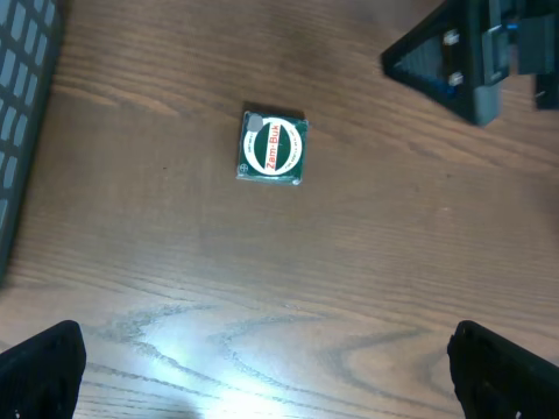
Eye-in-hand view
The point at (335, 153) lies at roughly 40 cm from the camera.
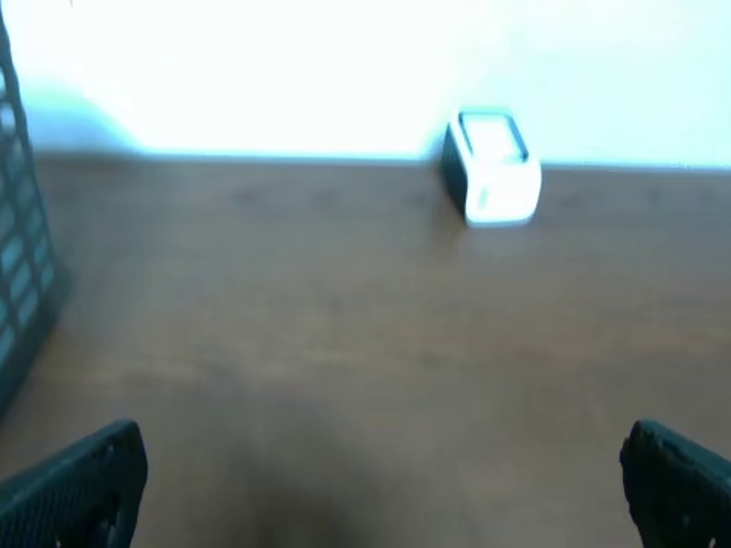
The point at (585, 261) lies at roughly 52 cm from the camera.
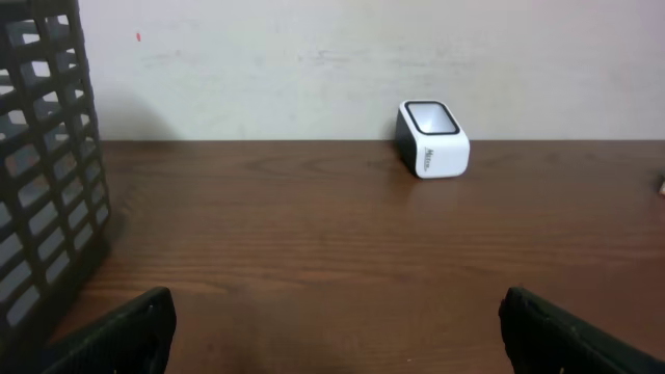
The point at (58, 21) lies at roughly 24 cm from the camera.
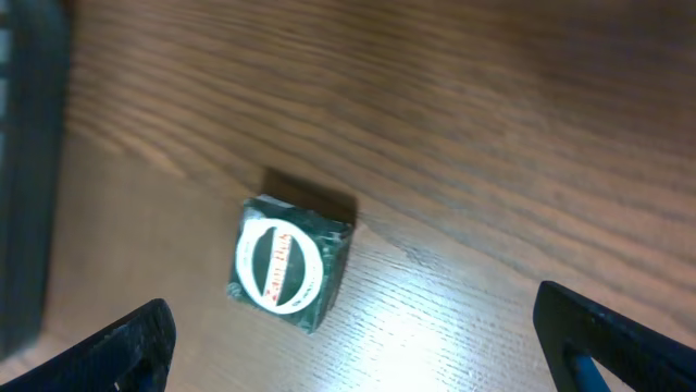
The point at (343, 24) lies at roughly 20 cm from the camera.
